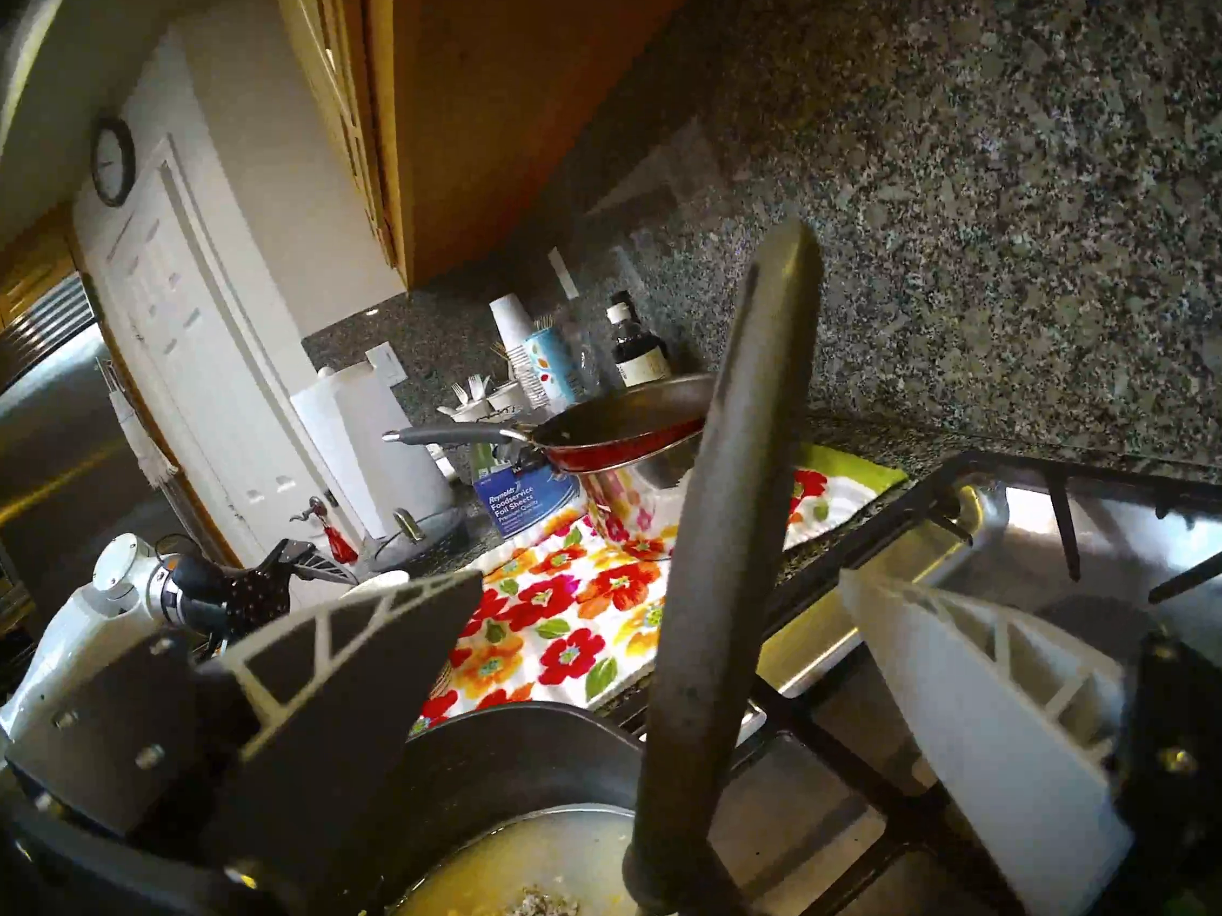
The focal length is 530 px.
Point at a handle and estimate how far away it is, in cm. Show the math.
Location: (725, 566)
Opposite edges: (675, 555), (774, 576)
Size in the image = sqrt((774 - 675)^2 + (576 - 555)^2) = 101 px
Real size: about 1.6 cm
Depth = focal length * real size / size in the image = 530 * 1.6 / 101 = 8.4 cm
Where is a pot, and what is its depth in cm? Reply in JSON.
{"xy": [628, 443], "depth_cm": 40.4}
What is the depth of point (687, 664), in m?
0.081
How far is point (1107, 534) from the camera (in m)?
0.254
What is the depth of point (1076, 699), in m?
0.062
